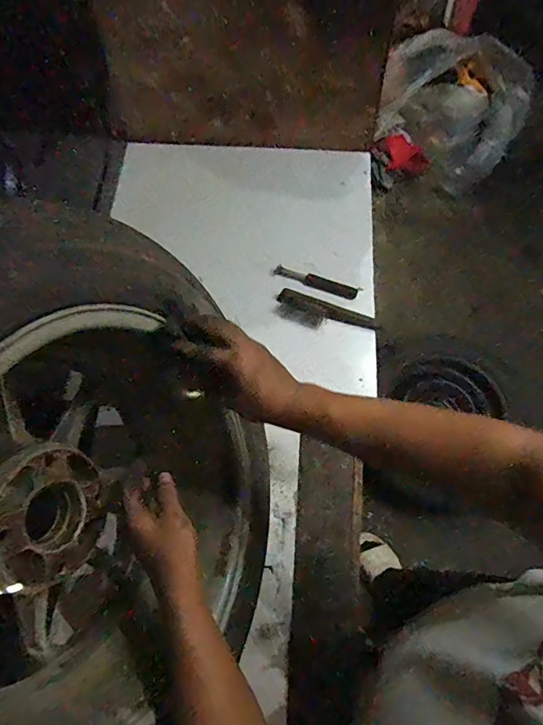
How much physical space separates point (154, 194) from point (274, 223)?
0.867 ft

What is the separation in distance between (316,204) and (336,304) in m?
0.259

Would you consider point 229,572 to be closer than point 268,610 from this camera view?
Yes

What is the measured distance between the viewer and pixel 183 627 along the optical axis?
414 millimetres

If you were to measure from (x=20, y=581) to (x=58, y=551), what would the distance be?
42mm

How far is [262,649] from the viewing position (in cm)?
63.1

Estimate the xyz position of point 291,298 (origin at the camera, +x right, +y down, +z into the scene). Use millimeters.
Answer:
(41, -124, 877)

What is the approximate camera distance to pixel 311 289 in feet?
2.967

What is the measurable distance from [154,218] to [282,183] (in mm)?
286

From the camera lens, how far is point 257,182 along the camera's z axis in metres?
1.010

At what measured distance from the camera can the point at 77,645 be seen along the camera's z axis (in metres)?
0.476

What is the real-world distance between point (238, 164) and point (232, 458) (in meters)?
0.686

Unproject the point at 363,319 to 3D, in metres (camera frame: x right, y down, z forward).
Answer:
(0.180, -0.084, 0.870)

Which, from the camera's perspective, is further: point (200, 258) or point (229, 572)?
point (200, 258)

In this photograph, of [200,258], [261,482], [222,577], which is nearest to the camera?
[222,577]

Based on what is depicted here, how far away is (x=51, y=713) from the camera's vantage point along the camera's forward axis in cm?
43.3

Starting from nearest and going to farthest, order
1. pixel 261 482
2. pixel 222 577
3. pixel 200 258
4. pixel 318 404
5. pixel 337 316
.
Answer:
pixel 318 404, pixel 222 577, pixel 261 482, pixel 337 316, pixel 200 258

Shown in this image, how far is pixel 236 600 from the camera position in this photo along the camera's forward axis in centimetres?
55.7

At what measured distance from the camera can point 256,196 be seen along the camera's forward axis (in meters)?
1.005

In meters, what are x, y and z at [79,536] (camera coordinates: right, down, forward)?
(-0.213, 0.193, 0.497)

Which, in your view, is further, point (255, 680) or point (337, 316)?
point (337, 316)

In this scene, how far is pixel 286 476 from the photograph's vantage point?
744 millimetres

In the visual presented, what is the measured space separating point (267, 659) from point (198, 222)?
0.826 meters
